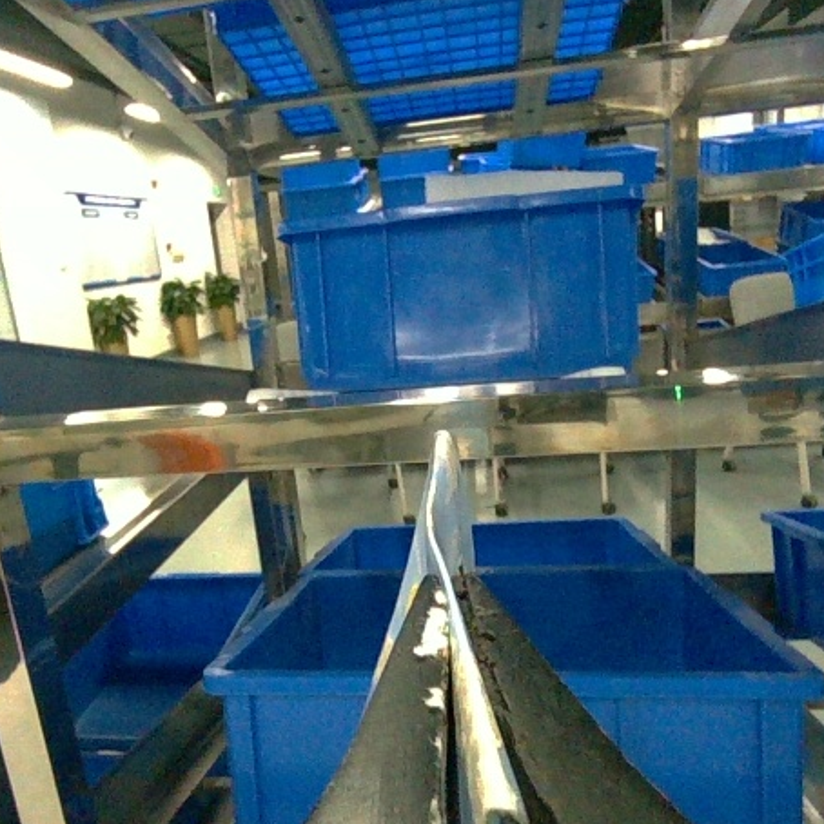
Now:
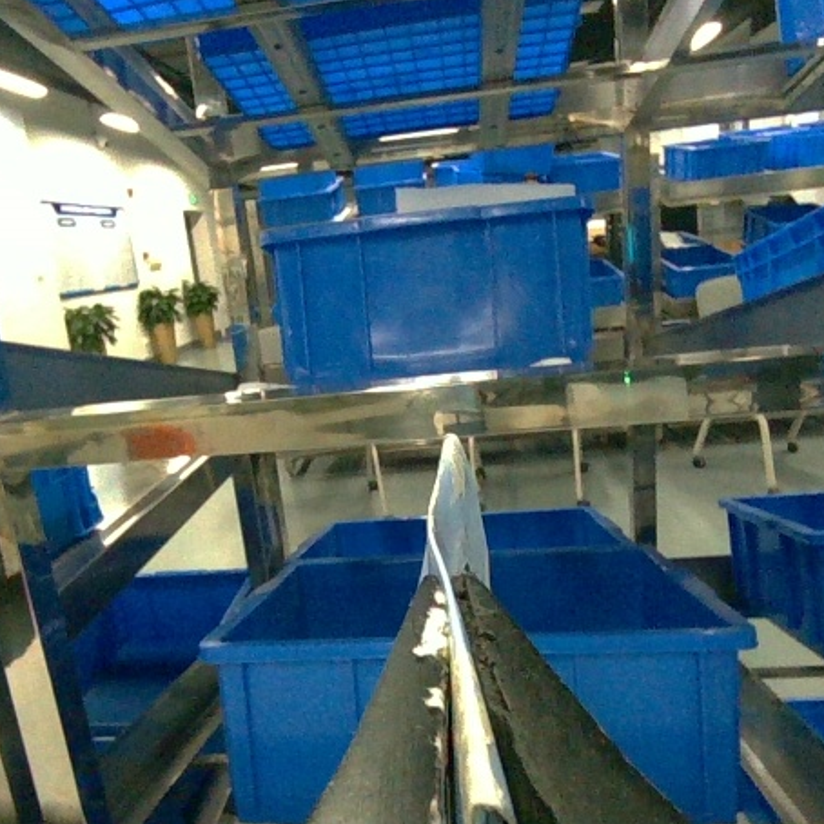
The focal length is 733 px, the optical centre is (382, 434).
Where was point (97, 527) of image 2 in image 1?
[101, 534]
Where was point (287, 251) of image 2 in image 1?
[306, 242]
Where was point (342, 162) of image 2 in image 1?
[366, 149]
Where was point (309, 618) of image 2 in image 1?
[324, 633]
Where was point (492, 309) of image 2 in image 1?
[529, 307]
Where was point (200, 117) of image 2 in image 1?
[219, 101]
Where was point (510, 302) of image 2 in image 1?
[549, 299]
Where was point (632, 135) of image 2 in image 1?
[678, 122]
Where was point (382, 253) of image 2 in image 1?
[408, 246]
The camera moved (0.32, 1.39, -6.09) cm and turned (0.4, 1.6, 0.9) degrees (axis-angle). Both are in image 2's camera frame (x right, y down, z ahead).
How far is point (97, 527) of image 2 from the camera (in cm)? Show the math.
Same point in image 1: (101, 534)
Lens distortion: small
Corrected for the turn = (101, 534) rotated by (-0.4, -1.6, -0.9) degrees = (79, 545)
Shift in x = 79 - 97 = -18 px
Pixels from centre = 79 - 382 = -303 px
Depth = (focal length * move right - pixels from centre * move ahead) / shift = (733 * 0.32 - (-303) * (-6.09)) / (-18) = (234.56 - 1845.27) / (-18) = -1610.71 / (-18) = 89.5 cm
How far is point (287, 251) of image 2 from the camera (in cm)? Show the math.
Same point in image 1: (306, 242)
Lens distortion: small
Corrected for the turn = (306, 242) rotated by (-0.4, -1.6, -0.9) degrees = (282, 248)
Shift in x = 282 - 287 = -5 px, too small to triangulate
Estimated depth ≈ 77.9 cm
